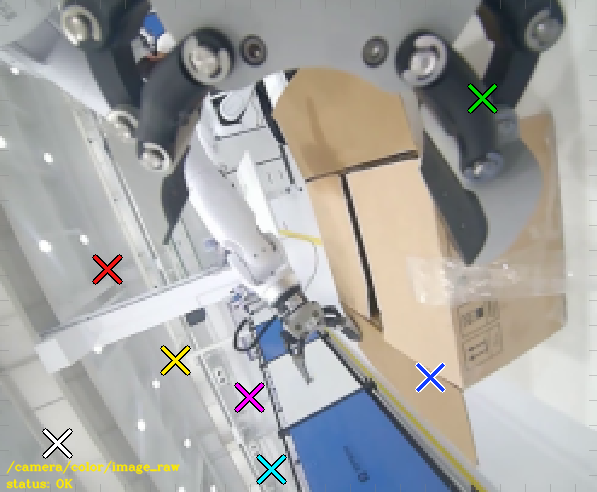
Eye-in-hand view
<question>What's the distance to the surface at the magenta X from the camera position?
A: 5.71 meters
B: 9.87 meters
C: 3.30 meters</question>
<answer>A</answer>
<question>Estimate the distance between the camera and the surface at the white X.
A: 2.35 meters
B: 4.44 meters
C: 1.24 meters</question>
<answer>B</answer>
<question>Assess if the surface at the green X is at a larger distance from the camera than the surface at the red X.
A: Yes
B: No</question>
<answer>B</answer>
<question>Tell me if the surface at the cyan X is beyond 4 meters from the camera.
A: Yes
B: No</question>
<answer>A</answer>
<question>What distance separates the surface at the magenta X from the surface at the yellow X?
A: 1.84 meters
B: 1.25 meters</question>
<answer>A</answer>
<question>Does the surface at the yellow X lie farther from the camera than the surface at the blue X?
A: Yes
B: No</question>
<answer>A</answer>
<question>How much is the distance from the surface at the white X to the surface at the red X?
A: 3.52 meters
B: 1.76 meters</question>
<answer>A</answer>
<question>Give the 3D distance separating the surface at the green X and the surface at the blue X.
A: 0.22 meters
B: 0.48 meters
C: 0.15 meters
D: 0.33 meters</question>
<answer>D</answer>
